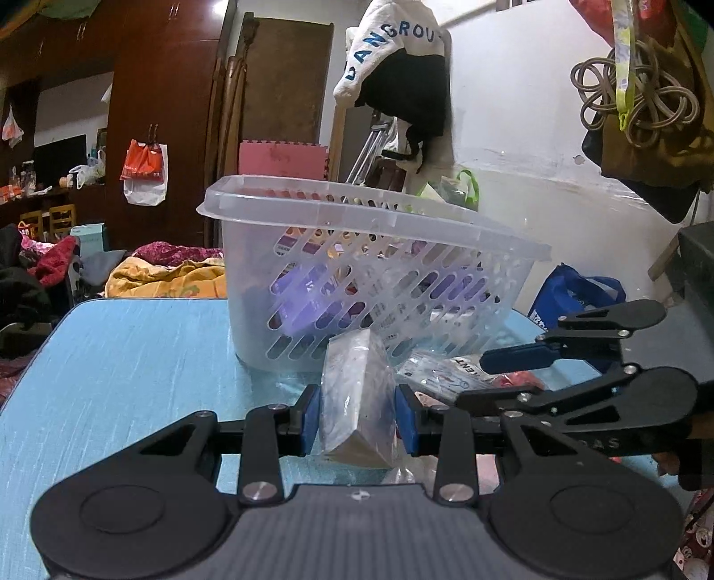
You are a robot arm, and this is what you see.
(1) quick check: the blue bag @ (571,294) or the blue table @ (125,357) closer to cam?
Solution: the blue table
(2) quick check: the point at (449,177) or the point at (516,108) closer to cam?
Solution: the point at (516,108)
(3) quick check: the point at (119,238) or the point at (255,289) closer to cam?
Solution: the point at (255,289)
(4) quick check: the point at (309,205) or the point at (198,263) closer to cam?
Solution: the point at (309,205)
(5) Any idea how far the blue bag @ (571,294) is from the blue table @ (125,357)?
Solution: 83.5 cm
